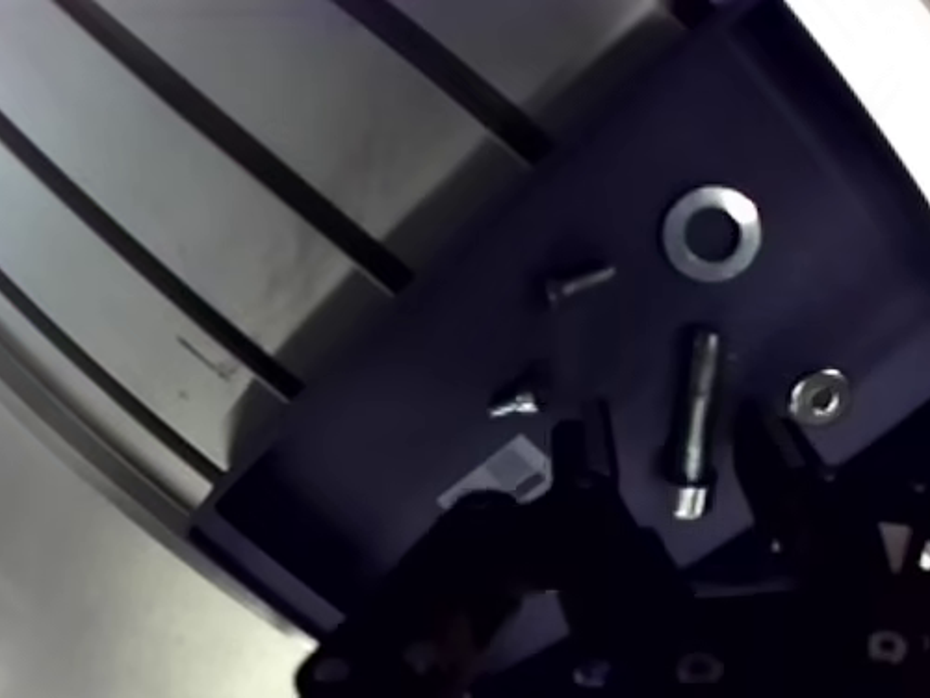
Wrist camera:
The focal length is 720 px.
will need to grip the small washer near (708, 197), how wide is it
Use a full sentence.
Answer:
The small washer near (708, 197) measures 2.3 cm across.
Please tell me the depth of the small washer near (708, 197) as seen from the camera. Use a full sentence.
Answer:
The z-distance from the camera to the small washer near (708, 197) is 15.9 cm.
